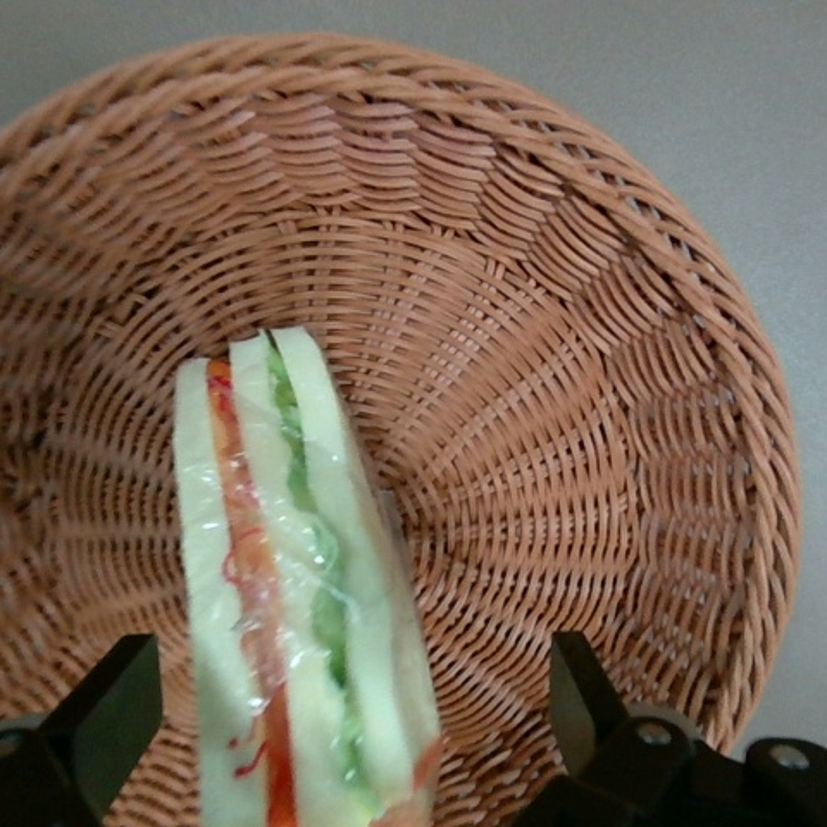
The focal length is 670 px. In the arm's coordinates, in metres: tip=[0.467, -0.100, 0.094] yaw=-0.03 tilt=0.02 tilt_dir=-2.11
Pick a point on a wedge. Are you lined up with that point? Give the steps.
Wedge: at (340, 724)
Where the gripper would land: (394, 604)
Offset right in the picture ≈ -0.012 m
Offset up in the picture ≈ -0.022 m
Picture right, in the arm's axes = (cos(yaw), sin(yaw)) = (cos(-0.03), sin(-0.03)) = (1.000, -0.030)
Picture up, in the arm's axes = (-sin(yaw), cos(yaw)) = (0.030, 1.000)
Move = offset right * picture right + offset up * picture up = -0.012 * (1.000, -0.030) + (-0.022) * (0.030, 1.000) = (-0.013, -0.022) m
Target = tip + move = (0.467, -0.100) + (-0.013, -0.022) = (0.454, -0.122) m
Distance to move = sqrt((-0.013)^2 + (-0.022)^2) = 0.026 m
Lined up (within 0.02 m)? 0.026 >= 0.02, so no
